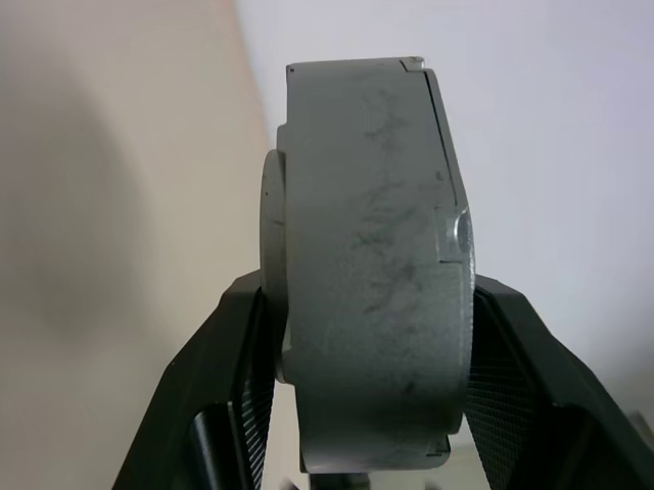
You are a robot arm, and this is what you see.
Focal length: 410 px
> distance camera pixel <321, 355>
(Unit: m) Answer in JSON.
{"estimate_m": 0.066}
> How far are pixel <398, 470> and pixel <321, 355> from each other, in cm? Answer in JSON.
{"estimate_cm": 4.0}
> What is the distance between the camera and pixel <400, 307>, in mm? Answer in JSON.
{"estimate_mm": 65}
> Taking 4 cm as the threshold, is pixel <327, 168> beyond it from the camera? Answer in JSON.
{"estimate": true}
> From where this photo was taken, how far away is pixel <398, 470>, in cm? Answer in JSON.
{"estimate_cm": 8.6}
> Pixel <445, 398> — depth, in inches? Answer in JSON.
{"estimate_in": 2.7}
